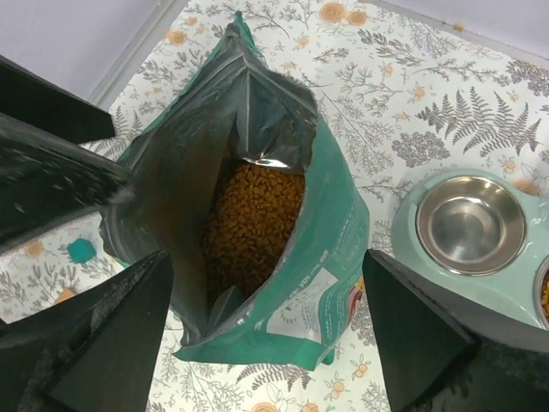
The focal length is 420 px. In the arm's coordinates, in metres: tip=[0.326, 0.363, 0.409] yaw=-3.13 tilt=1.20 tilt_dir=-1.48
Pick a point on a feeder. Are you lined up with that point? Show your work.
Feeder: at (404, 225)
Going straight down, the gripper lands at: (328, 321)
Gap right in the picture ≈ 0.097 m
Gap up in the picture ≈ 0.108 m
Picture right, in the arm's axes = (cos(yaw), sin(yaw)) = (cos(-3.13), sin(-3.13)) = (-1.000, -0.012)
Picture up, in the arm's axes = (-sin(yaw), cos(yaw)) = (0.012, -1.000)
Move = gap right × picture right + gap up × picture up = 0.097 × (-1.000, -0.012) + 0.108 × (0.012, -1.000) = (-0.096, -0.109) m
Goal = tip + move = (0.326, 0.363) + (-0.096, -0.109) = (0.230, 0.254) m
Distance to move = √((-0.096)² + (-0.109)²) = 0.145 m
Lined up (within 0.02 m)? 0.145 ≥ 0.02, so no
